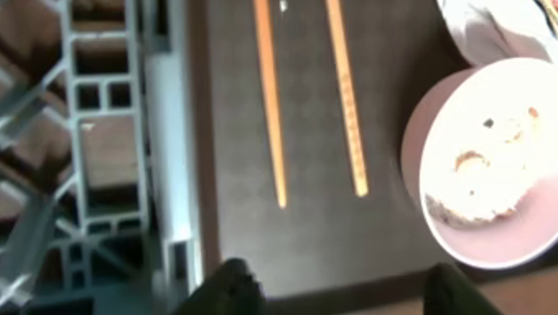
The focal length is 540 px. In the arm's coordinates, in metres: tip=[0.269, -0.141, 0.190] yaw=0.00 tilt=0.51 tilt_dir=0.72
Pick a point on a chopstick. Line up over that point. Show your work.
Chopstick: at (264, 63)
Going straight down, the gripper lands at: (188, 117)
Error right in the picture ≈ 0.040 m
Error up in the picture ≈ 0.026 m
Picture right, in the arm's axes = (cos(yaw), sin(yaw)) = (cos(0.00), sin(0.00)) = (1.000, 0.000)
Picture up, in the arm's axes = (-sin(yaw), cos(yaw)) = (0.000, 1.000)
Move = error right * picture right + error up * picture up = 0.040 * (1.000, 0.000) + 0.026 * (0.000, 1.000) = (0.040, 0.026) m
New position = tip + move = (0.269, -0.141) + (0.040, 0.026) = (0.309, -0.115) m
Length of the move = sqrt(0.040^2 + 0.026^2) = 0.048 m
Lined up to begin with (within 0.02 m)? 0.048 >= 0.02, so no
